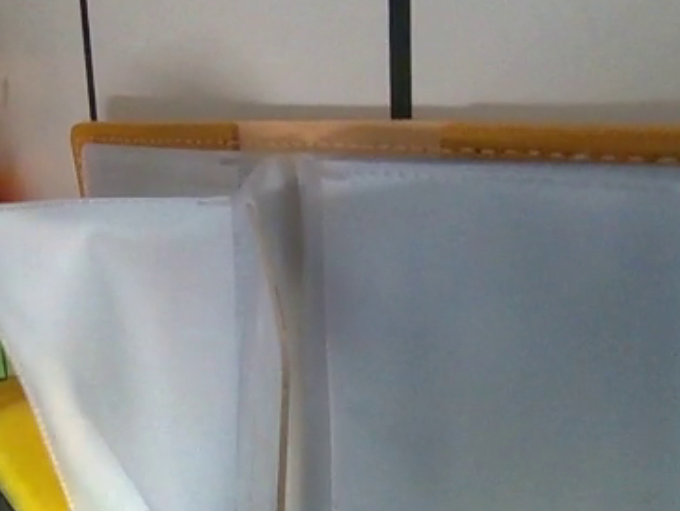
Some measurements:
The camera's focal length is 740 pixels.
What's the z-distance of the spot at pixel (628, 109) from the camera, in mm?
81mm

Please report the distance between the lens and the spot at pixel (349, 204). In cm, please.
11.0cm

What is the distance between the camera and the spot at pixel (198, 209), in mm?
130mm

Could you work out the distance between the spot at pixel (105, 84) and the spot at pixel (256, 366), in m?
0.081m

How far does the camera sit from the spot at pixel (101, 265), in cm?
13.5cm

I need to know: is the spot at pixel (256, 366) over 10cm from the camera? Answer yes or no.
yes

